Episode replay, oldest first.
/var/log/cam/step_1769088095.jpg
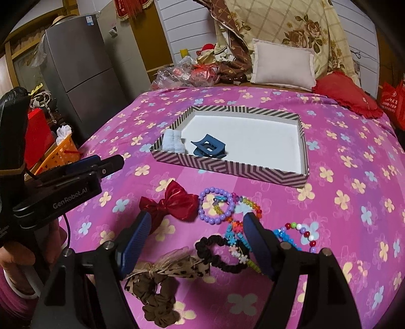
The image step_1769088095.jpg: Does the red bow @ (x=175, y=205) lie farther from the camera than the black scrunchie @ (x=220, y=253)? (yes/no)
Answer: yes
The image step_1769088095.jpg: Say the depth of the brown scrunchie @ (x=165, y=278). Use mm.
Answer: 164
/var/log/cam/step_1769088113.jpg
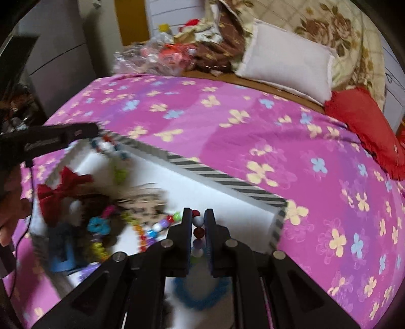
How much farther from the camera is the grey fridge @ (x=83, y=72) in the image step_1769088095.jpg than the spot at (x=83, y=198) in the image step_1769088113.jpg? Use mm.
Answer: 673
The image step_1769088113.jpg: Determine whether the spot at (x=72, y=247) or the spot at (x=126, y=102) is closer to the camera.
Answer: spot at (x=72, y=247)
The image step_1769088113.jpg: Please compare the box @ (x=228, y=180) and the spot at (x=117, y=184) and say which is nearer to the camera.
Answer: box @ (x=228, y=180)
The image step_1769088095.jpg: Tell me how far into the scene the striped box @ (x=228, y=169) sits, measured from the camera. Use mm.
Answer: 278
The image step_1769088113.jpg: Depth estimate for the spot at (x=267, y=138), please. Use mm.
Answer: 228
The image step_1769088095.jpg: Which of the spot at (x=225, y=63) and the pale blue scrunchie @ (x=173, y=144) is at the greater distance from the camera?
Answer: spot at (x=225, y=63)
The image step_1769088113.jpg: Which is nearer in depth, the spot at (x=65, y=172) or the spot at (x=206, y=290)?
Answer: spot at (x=206, y=290)
